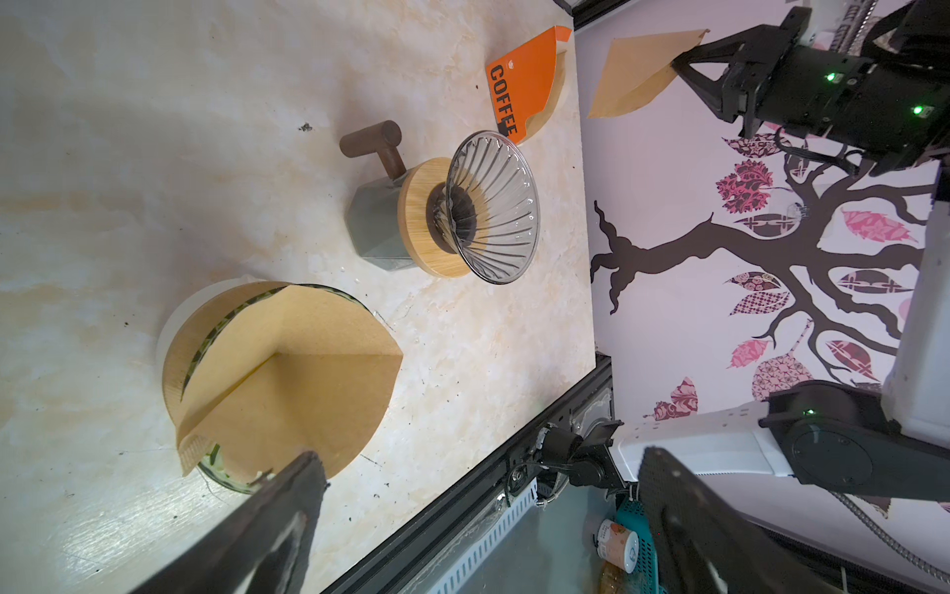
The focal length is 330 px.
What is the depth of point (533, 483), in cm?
56.9
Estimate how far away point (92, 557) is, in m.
0.21
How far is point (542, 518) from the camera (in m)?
0.59
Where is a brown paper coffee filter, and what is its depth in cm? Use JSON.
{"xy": [637, 77], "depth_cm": 36.9}
